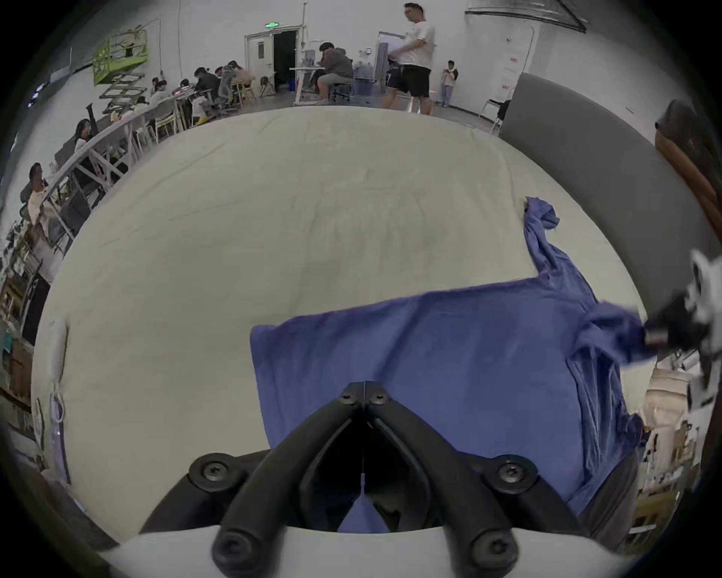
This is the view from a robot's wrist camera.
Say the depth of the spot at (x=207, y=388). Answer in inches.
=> 6.1
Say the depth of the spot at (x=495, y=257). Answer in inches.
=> 11.1
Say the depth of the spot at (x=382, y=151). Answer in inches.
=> 17.3
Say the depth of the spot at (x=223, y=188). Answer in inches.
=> 12.4
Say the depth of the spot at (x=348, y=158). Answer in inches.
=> 15.7
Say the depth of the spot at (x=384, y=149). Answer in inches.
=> 17.7
